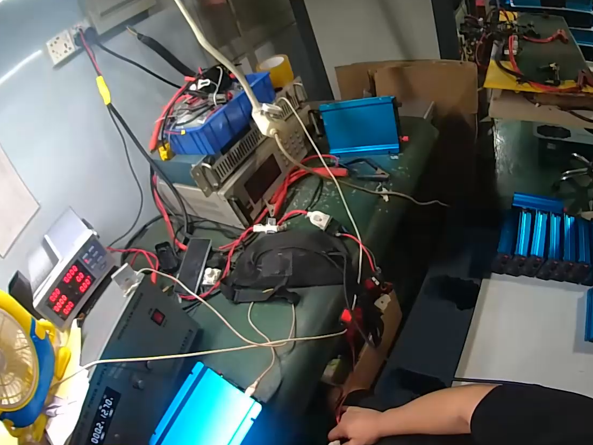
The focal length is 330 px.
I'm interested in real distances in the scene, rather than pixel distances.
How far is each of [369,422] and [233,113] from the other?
0.760 metres

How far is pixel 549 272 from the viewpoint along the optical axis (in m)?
0.942

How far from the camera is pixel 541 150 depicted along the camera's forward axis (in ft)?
5.042

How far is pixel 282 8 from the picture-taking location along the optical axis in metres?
1.415

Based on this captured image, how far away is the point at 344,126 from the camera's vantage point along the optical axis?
3.039 feet

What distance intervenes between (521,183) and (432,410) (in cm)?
157.5

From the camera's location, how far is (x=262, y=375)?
557 millimetres

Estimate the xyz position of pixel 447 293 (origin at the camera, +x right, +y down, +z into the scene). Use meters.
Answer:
(0.589, 0.290, 1.191)

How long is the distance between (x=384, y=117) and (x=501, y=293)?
799 millimetres

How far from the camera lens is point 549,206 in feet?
3.332

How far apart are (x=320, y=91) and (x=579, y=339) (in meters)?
1.666

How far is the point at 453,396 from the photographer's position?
1.286 ft

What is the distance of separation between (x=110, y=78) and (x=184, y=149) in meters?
0.430

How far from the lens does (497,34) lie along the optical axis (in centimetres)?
113.8

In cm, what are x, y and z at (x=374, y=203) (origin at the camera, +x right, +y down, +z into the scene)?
(19.5, -4.8, 81.0)

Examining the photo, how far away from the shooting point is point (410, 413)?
46.2 centimetres

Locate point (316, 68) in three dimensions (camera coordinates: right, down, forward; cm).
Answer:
(7.3, -79.1, 157.4)
